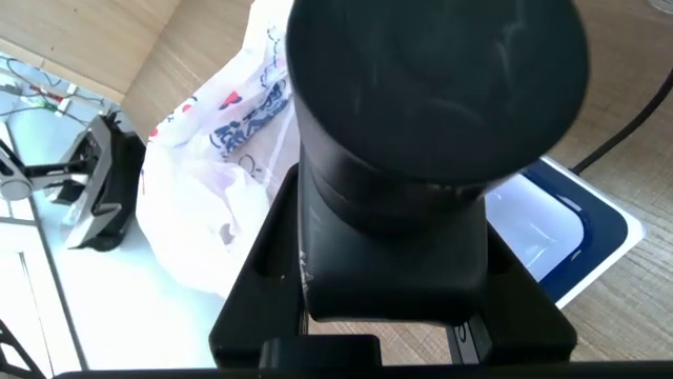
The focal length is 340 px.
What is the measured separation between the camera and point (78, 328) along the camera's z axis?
1.986m

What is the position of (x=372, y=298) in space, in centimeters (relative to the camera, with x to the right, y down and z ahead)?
(0.7, 2.2, 6.8)

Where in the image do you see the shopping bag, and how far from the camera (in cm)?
(220, 180), 33.1 cm

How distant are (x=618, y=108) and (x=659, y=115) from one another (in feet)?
0.063

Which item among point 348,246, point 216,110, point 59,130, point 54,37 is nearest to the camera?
point 348,246

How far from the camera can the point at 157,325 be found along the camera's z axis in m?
1.574

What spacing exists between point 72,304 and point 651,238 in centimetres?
269.9

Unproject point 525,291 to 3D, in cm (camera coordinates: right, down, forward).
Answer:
(4.3, 2.3, 7.8)

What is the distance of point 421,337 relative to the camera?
0.806ft

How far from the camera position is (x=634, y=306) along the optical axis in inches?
7.43

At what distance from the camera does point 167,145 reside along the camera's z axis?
33.2 centimetres

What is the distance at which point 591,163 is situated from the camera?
0.213 m

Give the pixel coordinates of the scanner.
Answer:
(564, 227)

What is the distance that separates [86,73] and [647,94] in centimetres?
67.5

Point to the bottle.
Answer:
[422,158]

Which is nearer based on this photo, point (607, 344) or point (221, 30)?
point (607, 344)

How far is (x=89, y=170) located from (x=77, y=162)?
0.118m

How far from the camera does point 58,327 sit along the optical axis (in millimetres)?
2005

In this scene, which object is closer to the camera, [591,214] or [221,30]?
[591,214]

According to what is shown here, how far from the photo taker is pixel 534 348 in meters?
0.067
